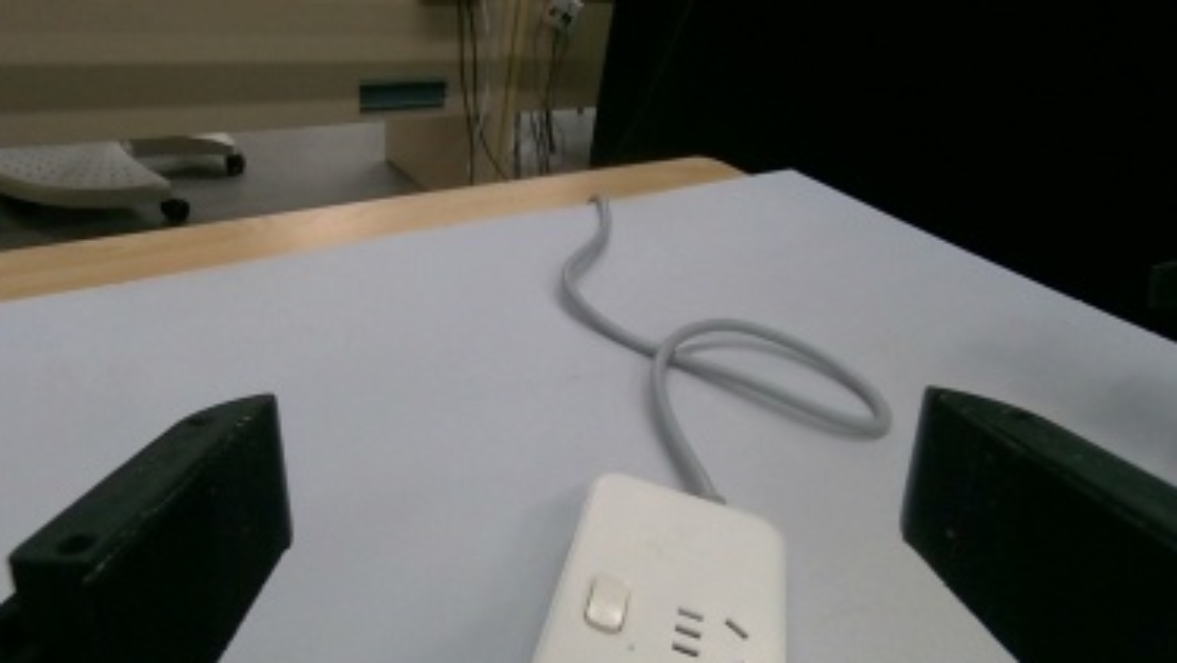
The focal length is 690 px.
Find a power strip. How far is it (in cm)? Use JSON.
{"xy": [661, 633], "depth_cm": 20.2}
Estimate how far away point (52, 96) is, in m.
1.143
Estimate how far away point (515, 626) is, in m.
0.230
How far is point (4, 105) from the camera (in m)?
1.116
